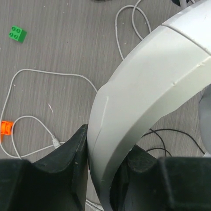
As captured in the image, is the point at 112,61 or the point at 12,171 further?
the point at 112,61

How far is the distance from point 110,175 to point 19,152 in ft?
1.55

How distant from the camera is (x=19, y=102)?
49.6 centimetres

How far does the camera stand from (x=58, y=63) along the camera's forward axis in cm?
46.6

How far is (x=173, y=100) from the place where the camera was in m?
0.07

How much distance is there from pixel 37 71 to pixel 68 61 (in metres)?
0.09

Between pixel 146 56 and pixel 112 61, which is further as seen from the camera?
pixel 112 61

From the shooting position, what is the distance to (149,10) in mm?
409

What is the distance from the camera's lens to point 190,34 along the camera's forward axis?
0.244 ft

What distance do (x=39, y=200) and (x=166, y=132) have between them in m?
0.38

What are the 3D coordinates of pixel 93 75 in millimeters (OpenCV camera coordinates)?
(-28, -70, 442)

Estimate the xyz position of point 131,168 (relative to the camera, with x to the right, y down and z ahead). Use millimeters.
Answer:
(9, 23, 68)

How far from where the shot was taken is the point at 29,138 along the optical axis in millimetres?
487

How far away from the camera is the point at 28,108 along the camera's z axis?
488 millimetres

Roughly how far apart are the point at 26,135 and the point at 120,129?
0.46 meters

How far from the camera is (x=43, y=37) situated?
47.8 cm

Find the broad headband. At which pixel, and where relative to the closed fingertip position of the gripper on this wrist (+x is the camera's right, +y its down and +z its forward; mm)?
(164, 79), offset (26, -29, -77)
